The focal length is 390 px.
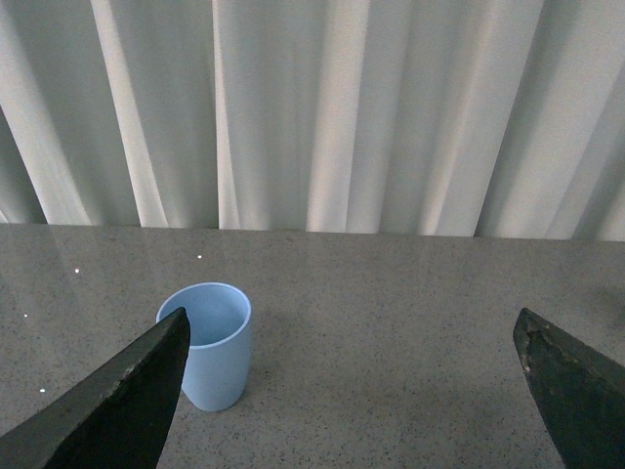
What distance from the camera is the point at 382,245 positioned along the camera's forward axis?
2.047ft

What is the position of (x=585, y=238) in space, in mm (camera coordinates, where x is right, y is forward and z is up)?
(479, 675, 2)

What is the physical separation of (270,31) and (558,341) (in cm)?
51.3

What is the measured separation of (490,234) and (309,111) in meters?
0.376

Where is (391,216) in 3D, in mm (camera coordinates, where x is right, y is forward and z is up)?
(134, 659, 40)

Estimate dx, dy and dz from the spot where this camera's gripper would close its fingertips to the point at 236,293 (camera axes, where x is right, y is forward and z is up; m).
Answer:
(-0.077, 0.253, -0.027)

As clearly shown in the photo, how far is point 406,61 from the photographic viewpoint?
50.9cm

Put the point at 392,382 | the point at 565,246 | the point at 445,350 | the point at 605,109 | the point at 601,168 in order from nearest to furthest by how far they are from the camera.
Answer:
1. the point at 392,382
2. the point at 445,350
3. the point at 605,109
4. the point at 601,168
5. the point at 565,246

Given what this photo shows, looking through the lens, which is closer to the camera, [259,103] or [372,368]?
[372,368]

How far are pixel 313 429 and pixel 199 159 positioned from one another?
43.6 centimetres

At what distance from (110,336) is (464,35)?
1.846ft

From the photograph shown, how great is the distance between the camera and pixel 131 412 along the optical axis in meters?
0.073

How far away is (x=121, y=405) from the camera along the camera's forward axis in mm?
69

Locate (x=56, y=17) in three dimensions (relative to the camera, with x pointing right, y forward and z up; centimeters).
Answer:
(-32.7, 49.3, 28.5)

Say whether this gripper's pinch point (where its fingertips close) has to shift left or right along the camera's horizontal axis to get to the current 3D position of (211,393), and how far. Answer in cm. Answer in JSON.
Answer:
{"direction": "left", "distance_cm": 9.7}

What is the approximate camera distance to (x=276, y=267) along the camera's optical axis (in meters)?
0.566

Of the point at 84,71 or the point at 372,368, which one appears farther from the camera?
the point at 84,71

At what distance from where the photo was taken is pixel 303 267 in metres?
0.568

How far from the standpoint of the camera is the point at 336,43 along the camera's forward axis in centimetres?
49.1

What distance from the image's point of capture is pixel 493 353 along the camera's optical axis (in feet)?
1.435

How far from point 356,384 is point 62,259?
45.7 centimetres

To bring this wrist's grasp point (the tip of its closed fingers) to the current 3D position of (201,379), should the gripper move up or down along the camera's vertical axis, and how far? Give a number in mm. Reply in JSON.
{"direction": "down", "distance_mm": 95}

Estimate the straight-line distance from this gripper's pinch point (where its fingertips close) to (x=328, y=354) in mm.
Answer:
343

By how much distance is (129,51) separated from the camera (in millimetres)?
478

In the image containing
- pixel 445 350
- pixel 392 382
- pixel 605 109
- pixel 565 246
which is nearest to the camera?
pixel 392 382

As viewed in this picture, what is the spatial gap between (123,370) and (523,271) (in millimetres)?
613

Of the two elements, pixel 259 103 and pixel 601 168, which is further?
pixel 601 168
